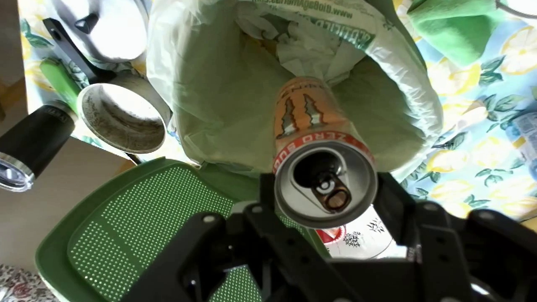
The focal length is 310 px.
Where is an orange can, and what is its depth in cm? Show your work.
Location: (323, 167)
Edge pixels: (275, 156), (367, 147)
Size in the image = √((367 − 275)² + (156 − 147)²) = 92 px
True size ≈ 4.7 cm
Distance from the camera = focal length × true size ÷ size in the image = 310 × 4.7 ÷ 92 = 15.8 cm
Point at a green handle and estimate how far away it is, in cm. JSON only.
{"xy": [64, 85], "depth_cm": 58.2}
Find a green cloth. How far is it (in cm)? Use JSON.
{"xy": [455, 23], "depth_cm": 40.2}
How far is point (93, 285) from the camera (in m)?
0.204
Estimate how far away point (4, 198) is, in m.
1.270
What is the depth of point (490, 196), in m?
0.659
